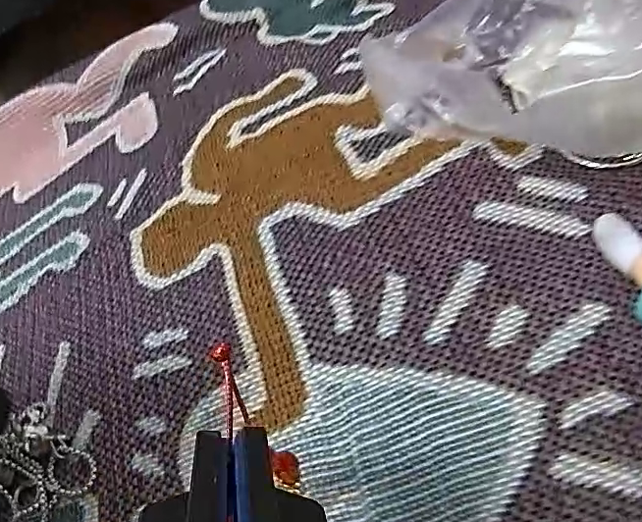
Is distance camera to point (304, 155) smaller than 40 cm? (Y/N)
Y

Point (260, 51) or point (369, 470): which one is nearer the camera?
point (369, 470)

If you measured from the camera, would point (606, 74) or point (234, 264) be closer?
point (606, 74)

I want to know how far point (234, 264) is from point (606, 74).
15.4 cm

